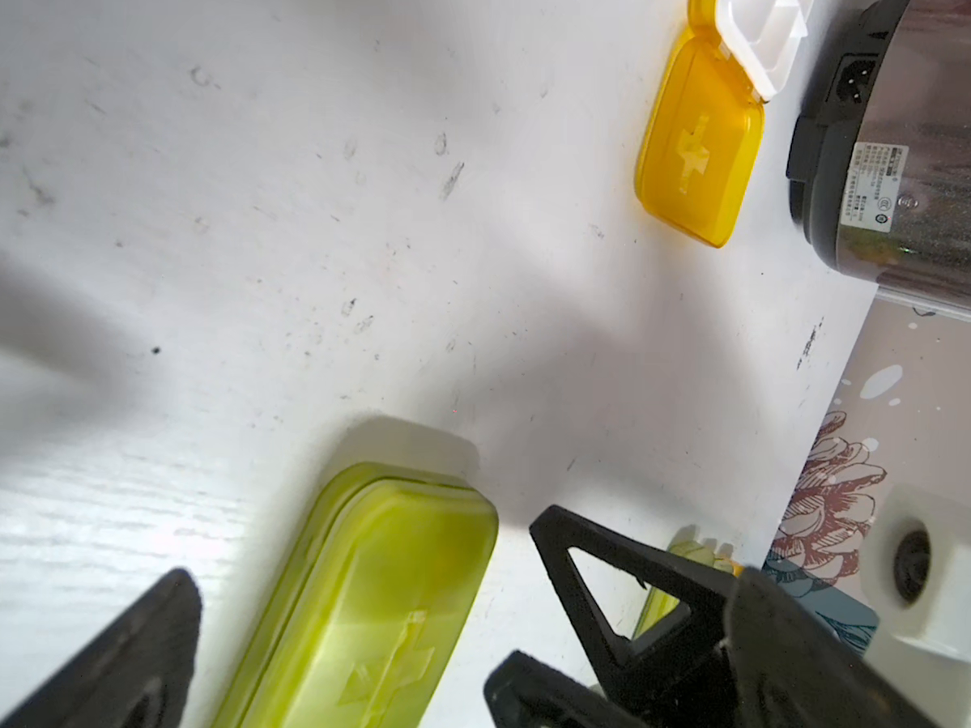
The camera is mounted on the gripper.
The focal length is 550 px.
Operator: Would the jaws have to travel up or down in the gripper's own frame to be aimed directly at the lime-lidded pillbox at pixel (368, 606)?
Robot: Shift down.
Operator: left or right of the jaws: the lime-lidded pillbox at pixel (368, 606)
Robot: For the lime-lidded pillbox at pixel (368, 606), it's left.
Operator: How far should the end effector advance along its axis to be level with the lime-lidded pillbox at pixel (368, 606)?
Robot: Around 3.5 centimetres to go.
